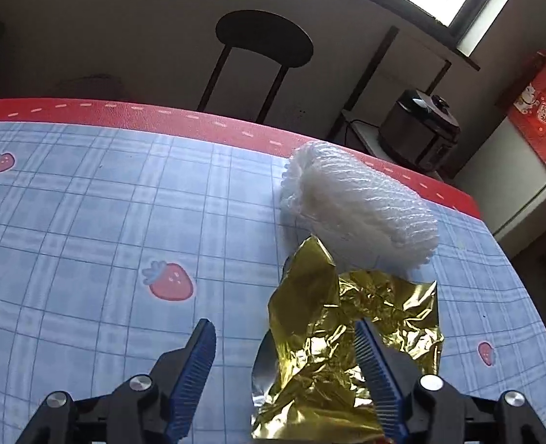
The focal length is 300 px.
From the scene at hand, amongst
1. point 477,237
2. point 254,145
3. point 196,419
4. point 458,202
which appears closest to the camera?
point 196,419

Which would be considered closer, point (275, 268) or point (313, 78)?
point (275, 268)

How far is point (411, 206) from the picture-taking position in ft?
0.676

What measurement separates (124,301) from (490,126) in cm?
187.9

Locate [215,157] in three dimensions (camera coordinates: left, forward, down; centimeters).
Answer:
(4.7, 24.3, -5.4)

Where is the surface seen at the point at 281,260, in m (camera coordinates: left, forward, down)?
(-0.005, 0.197, 0.025)

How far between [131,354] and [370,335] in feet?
0.377

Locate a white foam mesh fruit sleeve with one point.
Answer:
[358,202]

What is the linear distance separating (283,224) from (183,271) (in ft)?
0.272

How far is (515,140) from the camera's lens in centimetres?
108.1

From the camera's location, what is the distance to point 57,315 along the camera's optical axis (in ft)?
0.409

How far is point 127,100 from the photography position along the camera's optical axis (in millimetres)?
951

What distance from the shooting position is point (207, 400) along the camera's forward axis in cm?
12.7

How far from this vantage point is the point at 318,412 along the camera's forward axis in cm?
11.3

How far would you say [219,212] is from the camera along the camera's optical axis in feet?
0.677

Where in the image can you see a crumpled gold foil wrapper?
(334, 329)

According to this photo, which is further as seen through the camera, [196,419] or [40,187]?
[40,187]

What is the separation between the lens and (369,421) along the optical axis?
11.4cm
